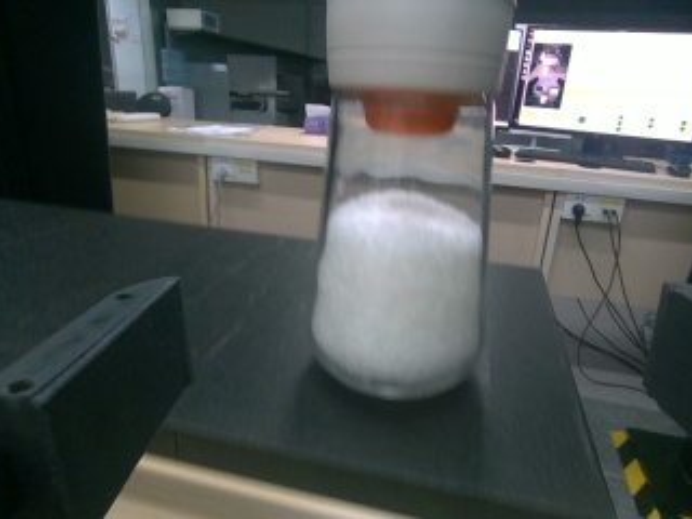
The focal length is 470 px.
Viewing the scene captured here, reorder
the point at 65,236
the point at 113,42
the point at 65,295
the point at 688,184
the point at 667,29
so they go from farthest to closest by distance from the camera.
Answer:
the point at 113,42 > the point at 667,29 > the point at 688,184 > the point at 65,236 > the point at 65,295

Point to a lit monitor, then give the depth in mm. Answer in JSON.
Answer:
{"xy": [615, 83], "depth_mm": 1529}

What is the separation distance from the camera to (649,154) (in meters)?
1.585

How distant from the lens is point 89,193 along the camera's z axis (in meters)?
1.390

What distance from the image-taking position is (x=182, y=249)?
0.288 metres

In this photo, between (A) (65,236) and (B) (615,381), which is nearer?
(A) (65,236)

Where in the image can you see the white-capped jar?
(403, 204)

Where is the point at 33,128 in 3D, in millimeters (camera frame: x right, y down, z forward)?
(-886, -372, 1379)

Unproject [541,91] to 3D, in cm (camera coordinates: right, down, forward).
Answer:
(69.4, -59.4, 162.8)

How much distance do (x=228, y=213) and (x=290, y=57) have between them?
15.061 ft

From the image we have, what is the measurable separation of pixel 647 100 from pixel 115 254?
1.760m

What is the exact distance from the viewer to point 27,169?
1461 mm

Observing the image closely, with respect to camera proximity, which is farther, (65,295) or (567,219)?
(567,219)

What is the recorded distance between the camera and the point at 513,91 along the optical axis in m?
1.664

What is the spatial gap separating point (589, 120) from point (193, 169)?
142.2 cm

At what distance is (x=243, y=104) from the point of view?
5675 millimetres

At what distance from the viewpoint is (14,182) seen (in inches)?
56.47

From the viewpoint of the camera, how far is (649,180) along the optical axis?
1340 mm

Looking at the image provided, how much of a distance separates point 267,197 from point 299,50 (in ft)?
15.093
